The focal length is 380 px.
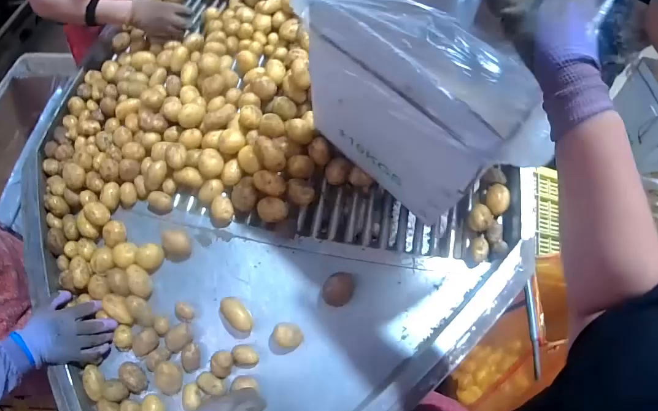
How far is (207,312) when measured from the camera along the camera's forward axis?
558 millimetres

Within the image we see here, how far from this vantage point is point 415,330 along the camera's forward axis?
1.796 feet

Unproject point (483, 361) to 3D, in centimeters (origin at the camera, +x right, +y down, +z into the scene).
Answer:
(44.1, 46.3, 97.1)

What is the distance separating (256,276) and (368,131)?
11.21 inches

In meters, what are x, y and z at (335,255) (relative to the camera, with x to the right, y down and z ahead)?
(0.010, 0.078, 0.589)

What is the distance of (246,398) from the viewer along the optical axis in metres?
0.390

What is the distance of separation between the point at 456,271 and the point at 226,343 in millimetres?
379

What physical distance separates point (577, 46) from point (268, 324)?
529 millimetres

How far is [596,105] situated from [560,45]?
0.048m

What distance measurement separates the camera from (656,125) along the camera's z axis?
797 mm

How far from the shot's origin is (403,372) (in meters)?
0.477

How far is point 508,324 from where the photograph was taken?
105.8cm

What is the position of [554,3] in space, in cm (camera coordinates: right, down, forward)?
(15.3, -13.6, 19.6)

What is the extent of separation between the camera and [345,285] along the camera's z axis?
0.536m

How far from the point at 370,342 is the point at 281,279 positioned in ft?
0.546

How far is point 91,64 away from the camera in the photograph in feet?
2.562

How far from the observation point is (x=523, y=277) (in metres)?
0.532
